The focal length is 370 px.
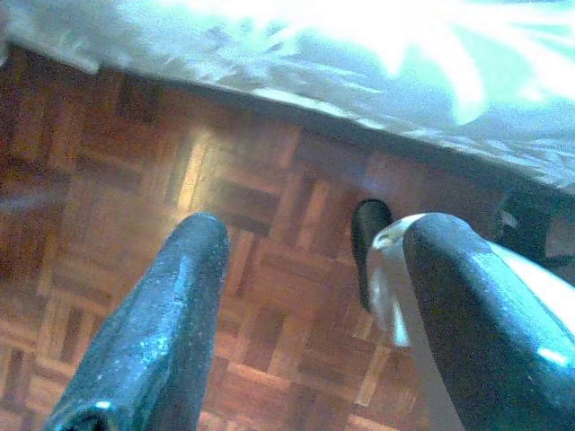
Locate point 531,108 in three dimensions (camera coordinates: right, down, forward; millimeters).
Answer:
(138, -61, 206)

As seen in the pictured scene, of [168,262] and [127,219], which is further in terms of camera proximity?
[127,219]

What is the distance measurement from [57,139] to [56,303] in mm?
321

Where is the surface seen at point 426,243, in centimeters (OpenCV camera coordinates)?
(3.4, 0.7, 9.0)

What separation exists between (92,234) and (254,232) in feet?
1.035

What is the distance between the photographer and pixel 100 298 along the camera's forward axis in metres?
0.709

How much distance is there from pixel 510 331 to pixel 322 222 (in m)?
0.592

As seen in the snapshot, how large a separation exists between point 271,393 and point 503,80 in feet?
2.245

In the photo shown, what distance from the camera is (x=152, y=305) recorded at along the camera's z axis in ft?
0.198

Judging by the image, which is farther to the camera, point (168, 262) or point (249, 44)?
point (249, 44)

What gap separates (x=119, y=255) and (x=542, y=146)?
2.235 ft

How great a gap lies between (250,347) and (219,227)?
0.656 m

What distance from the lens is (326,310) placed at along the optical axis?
67.4 cm

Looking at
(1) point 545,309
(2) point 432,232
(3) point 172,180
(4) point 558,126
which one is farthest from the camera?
(3) point 172,180

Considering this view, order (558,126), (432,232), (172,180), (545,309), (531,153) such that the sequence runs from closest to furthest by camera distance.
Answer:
(545,309)
(432,232)
(558,126)
(531,153)
(172,180)

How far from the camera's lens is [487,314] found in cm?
6.5

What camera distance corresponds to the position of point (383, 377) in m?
0.685

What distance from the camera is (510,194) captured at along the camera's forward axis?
23.49 inches

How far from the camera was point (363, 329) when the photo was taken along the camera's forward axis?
0.674 metres

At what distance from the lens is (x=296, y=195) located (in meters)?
0.649

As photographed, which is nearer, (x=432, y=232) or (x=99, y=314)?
(x=432, y=232)

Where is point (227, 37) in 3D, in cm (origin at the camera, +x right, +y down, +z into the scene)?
(-4.2, -11.9, 24.4)

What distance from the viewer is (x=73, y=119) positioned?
66.0 cm
